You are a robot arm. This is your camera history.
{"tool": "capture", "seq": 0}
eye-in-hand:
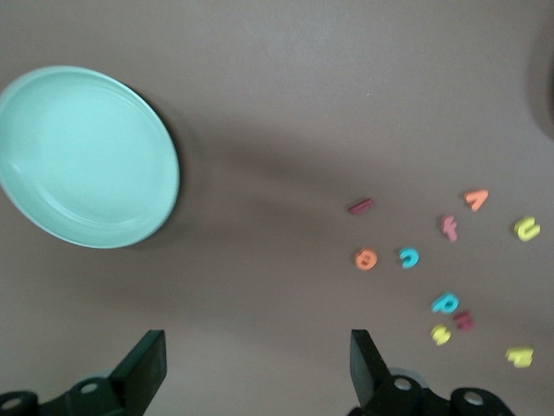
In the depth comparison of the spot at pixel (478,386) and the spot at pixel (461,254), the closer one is the spot at pixel (461,254).
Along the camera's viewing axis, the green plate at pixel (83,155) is thirty-eight centimetres out.
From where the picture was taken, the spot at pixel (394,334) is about forty-seven centimetres away.
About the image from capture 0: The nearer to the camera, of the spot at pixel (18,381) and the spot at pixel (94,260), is the spot at pixel (94,260).
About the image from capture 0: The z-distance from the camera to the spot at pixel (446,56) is thirty-five centimetres.
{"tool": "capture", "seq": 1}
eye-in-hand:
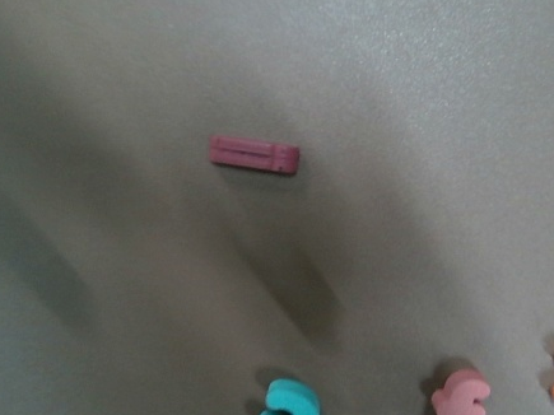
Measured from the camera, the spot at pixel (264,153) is fifteen centimetres away.
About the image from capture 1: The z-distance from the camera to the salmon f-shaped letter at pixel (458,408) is sixteen centimetres.
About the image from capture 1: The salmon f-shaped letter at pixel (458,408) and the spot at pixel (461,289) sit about four centimetres from each other.
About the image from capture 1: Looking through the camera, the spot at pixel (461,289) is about sixteen centimetres away.
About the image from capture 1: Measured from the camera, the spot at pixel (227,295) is seventeen centimetres away.
